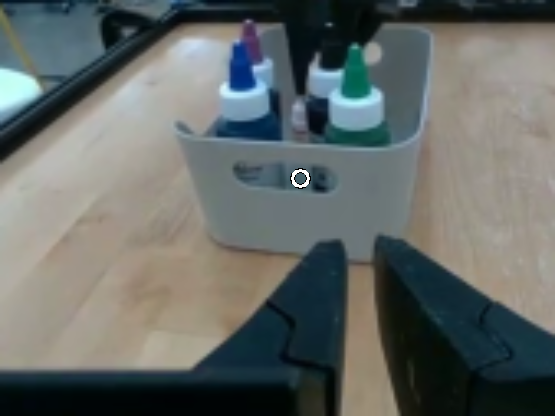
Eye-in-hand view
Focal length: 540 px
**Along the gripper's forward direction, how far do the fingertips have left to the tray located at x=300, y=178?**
~18 centimetres

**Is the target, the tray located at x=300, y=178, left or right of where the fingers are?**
left

